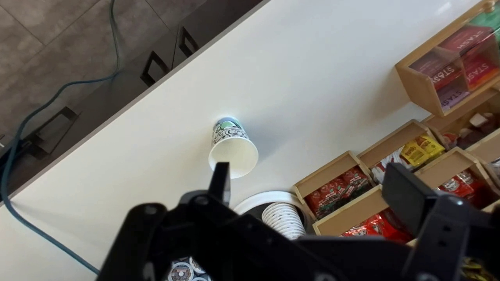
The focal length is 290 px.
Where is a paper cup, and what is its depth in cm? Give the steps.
Pixel: (233, 150)
Edge pixels: (209, 162), (248, 137)
Size in pixels = sqrt((248 - 209)^2 + (162 - 137)^2) = 46 px
Physical size: about 8.2 cm
Distance = focal length * physical size / size in pixels = 290 * 8.2 / 46 = 51.7 cm
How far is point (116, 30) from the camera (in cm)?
124.0
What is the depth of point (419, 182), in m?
0.131
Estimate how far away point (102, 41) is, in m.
1.254
